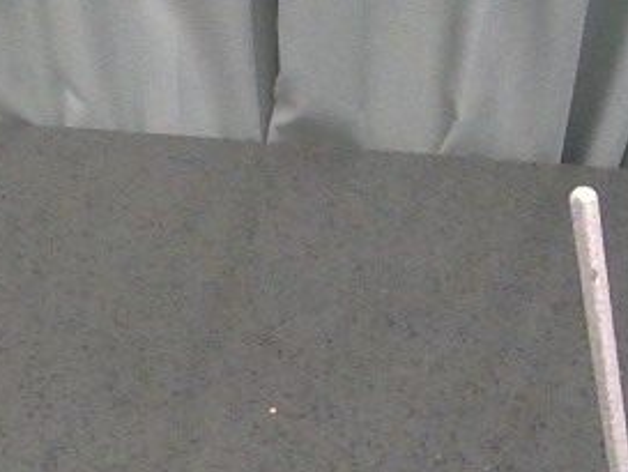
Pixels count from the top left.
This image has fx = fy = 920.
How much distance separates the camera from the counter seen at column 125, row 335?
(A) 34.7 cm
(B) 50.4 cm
B

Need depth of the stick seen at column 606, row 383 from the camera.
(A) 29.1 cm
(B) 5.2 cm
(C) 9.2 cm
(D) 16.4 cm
A

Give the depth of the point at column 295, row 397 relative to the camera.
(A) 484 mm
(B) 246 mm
A

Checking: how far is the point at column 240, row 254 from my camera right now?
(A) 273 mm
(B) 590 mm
B

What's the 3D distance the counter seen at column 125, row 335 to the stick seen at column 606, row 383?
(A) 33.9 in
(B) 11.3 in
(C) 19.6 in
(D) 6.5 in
B

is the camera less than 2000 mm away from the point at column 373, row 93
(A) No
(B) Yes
B

